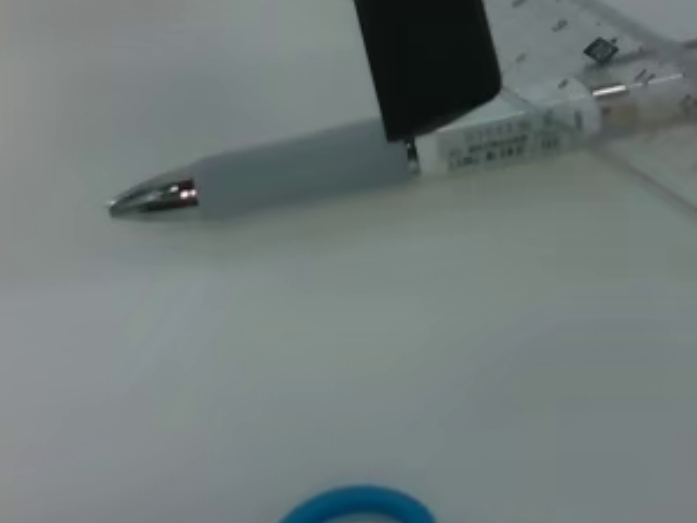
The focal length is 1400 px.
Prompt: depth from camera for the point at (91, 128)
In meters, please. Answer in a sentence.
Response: The range from the camera to the point at (91, 128) is 0.267 m.

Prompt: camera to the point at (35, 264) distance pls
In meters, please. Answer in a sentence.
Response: The z-distance from the camera to the point at (35, 264) is 0.253 m.

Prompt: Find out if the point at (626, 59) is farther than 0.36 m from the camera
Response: no

